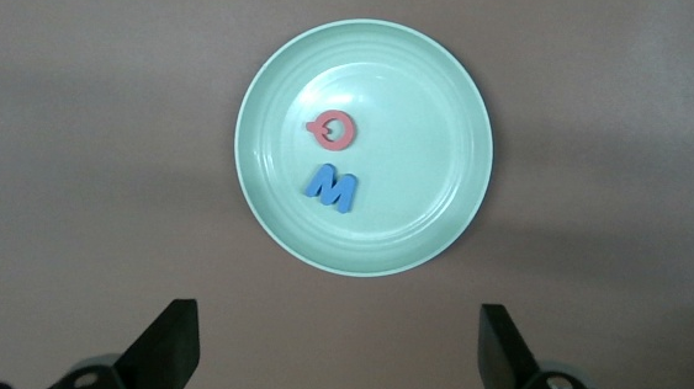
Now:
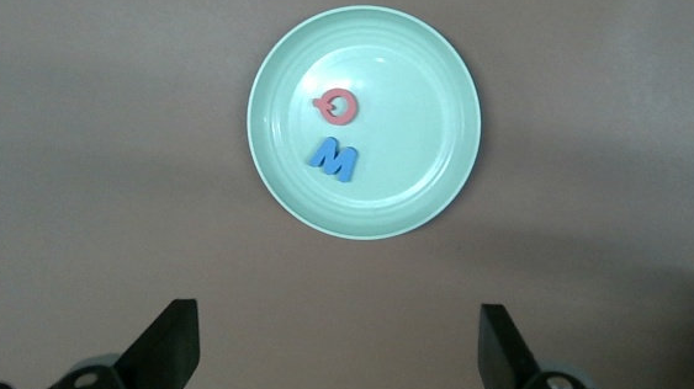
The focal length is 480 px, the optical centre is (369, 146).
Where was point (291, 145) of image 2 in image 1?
[284, 174]
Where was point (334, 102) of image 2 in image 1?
[330, 126]
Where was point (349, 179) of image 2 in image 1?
[349, 209]
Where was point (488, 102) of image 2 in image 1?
[500, 120]
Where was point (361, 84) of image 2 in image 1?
[359, 104]
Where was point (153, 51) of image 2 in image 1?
[133, 74]
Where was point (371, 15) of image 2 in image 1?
[367, 29]
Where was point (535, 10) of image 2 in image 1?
[549, 17]
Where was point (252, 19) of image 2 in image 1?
[238, 36]
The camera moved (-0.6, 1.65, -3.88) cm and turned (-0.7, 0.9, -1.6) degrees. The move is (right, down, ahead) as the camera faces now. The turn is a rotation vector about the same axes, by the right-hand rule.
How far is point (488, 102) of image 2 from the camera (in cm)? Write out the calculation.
Same point in image 1: (500, 120)
Lens distortion: small
Corrected for the turn = (500, 120) rotated by (0.7, -0.9, 1.6) degrees = (493, 118)
Shift in y = 118 - 102 = 16 px
Pixels from centre = 118 - 146 = -28 px
Depth = (focal length * move down - pixels from centre * move ahead) / shift = (480 * 1.65 - (-28) * (-3.88)) / 16 = (792 - 108.64) / 16 = 683.36 / 16 = 42.7 cm
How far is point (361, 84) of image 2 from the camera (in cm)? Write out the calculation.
Same point in image 1: (359, 104)
Lens distortion: small
Corrected for the turn = (359, 104) rotated by (0.7, -0.9, 1.6) degrees = (353, 98)
Shift in y = 98 - 84 = 14 px
Pixels from centre = 98 - 146 = -48 px
Depth = (focal length * move down - pixels from centre * move ahead) / shift = (480 * 1.65 - (-48) * (-3.88)) / 14 = (792 - 186.24) / 14 = 605.76 / 14 = 43.3 cm
